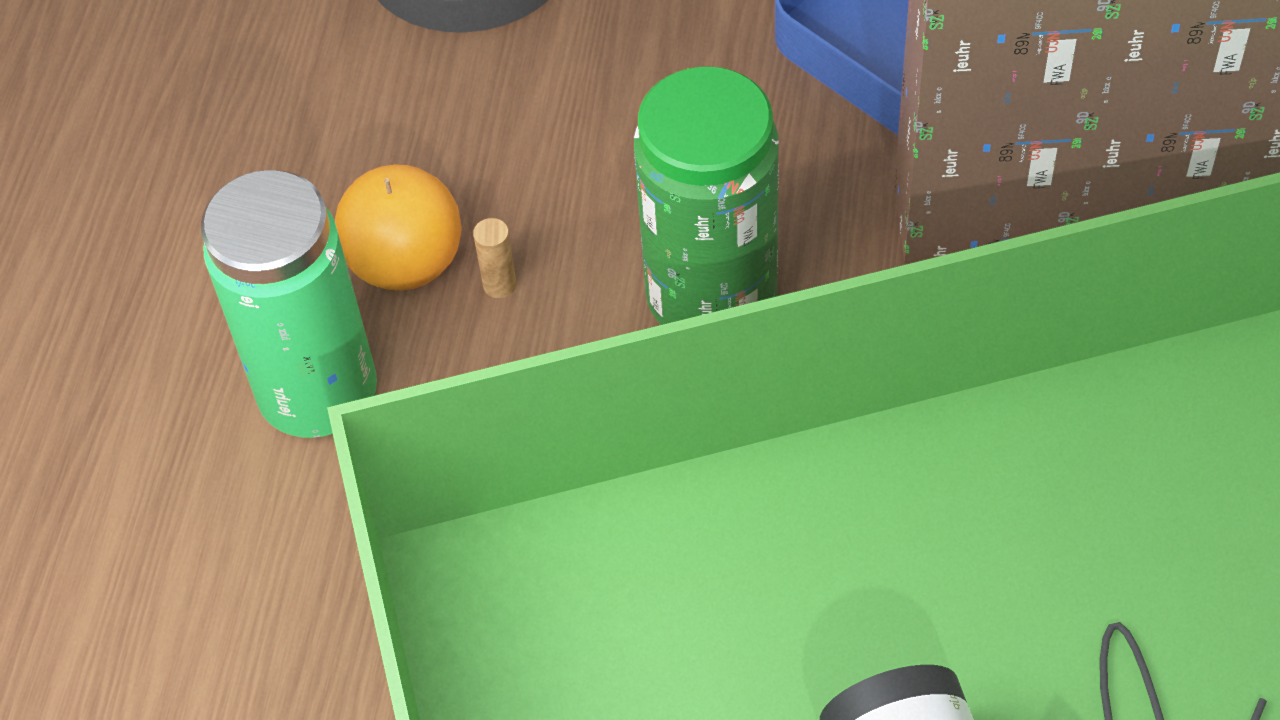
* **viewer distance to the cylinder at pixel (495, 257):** 114.3 cm
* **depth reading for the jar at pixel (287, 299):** 102.4 cm
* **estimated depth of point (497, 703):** 104.2 cm
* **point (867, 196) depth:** 119.9 cm
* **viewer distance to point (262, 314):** 103.2 cm
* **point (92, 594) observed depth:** 108.8 cm
